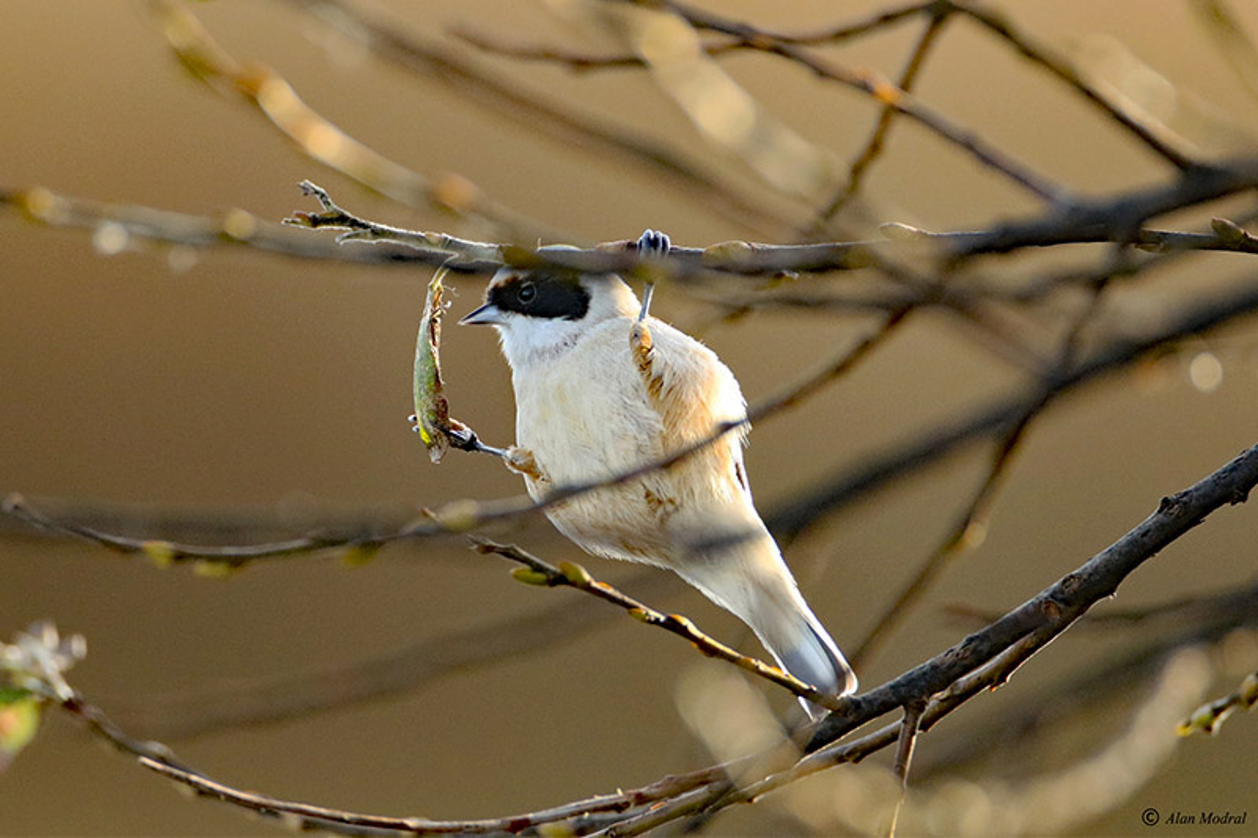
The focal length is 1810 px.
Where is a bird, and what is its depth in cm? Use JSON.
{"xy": [643, 419], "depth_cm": 38.3}
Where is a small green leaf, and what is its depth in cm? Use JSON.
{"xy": [431, 374], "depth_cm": 30.8}
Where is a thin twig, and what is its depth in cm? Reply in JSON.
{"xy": [648, 617], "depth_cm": 29.2}
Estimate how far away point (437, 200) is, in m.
0.287
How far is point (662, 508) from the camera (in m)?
0.384
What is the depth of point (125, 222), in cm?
26.7
